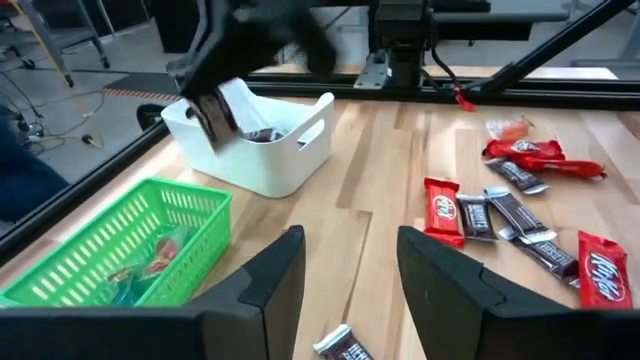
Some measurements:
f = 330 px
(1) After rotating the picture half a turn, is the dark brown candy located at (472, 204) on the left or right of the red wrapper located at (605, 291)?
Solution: right
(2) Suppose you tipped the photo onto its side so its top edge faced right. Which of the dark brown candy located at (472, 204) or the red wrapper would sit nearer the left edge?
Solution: the red wrapper
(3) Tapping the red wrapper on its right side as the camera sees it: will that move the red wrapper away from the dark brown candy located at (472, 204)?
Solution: no
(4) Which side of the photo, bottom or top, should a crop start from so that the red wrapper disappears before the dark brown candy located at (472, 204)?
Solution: bottom
